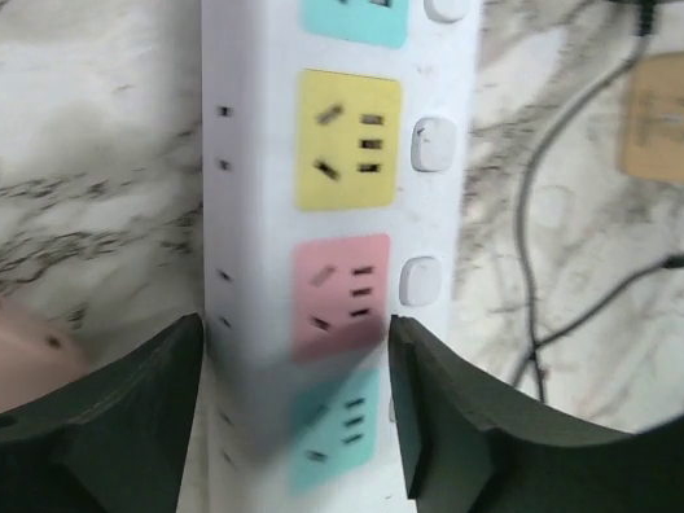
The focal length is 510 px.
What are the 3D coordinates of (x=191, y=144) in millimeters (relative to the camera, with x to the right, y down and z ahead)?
(-43, -32, 145)

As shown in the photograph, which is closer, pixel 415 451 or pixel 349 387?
pixel 415 451

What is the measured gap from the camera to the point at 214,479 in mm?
158

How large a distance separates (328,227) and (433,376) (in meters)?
0.050

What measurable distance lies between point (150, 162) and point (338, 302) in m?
0.065

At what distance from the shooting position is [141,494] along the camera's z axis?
0.301 ft

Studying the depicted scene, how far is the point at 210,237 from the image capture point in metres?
0.135

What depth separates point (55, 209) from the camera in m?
0.130

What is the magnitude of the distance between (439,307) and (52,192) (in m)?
0.120

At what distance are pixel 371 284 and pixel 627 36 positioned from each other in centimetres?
18.9

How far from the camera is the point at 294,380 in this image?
0.450ft

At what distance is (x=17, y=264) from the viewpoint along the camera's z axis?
128mm

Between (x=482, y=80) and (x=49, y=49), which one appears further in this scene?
(x=482, y=80)

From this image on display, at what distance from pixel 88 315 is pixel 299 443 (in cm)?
7.0

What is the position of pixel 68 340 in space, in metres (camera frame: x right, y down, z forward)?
(-0.075, 0.023, 0.135)

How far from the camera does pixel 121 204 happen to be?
0.138 m

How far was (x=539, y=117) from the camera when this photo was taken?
0.721 ft

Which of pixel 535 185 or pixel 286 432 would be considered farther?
pixel 535 185

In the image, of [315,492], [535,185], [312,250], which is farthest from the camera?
[535,185]

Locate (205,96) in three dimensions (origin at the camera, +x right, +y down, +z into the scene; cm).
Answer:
(-3.5, -4.1, 12.8)

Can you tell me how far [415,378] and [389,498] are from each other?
0.275 ft

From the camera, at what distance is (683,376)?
36.4cm

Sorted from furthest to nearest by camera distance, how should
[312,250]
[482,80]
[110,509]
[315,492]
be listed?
[482,80], [315,492], [312,250], [110,509]
